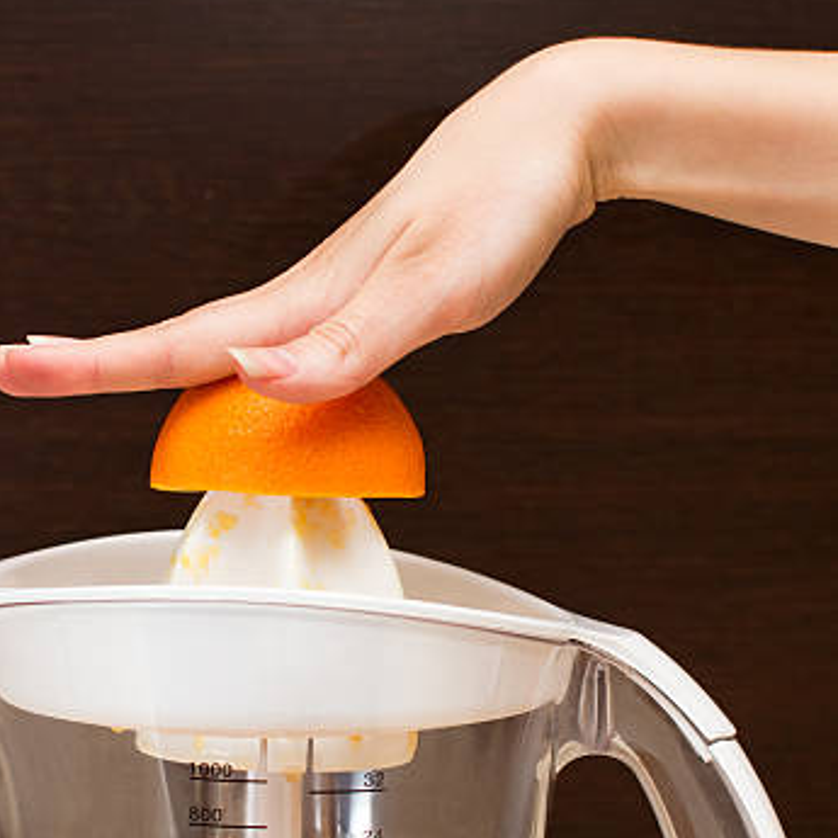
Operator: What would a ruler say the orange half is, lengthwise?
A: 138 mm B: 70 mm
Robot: B
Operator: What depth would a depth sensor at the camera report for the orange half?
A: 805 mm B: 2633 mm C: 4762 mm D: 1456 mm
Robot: A
